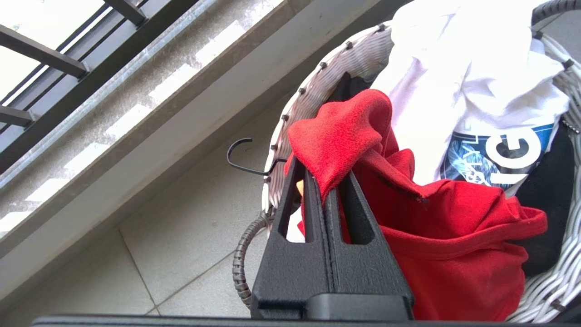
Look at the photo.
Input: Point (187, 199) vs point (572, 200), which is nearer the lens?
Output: Point (572, 200).
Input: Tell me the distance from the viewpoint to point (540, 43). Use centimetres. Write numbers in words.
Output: Twenty-eight centimetres.
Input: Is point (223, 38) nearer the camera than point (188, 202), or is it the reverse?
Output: Point (223, 38).
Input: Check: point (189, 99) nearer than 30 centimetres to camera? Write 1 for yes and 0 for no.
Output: 0
